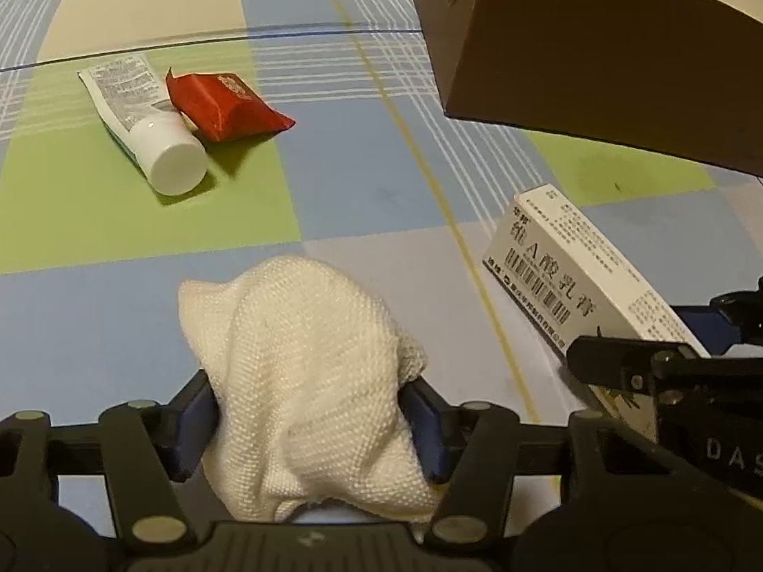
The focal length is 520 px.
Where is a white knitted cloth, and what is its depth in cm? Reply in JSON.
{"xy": [312, 370], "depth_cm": 12.8}
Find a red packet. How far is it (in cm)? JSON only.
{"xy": [228, 105], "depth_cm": 22.0}
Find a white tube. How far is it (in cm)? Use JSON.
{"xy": [145, 122], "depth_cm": 22.0}
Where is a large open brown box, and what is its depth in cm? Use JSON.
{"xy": [635, 52], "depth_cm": 22.5}
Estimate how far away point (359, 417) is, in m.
0.117
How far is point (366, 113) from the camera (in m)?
0.274
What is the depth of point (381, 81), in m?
0.293
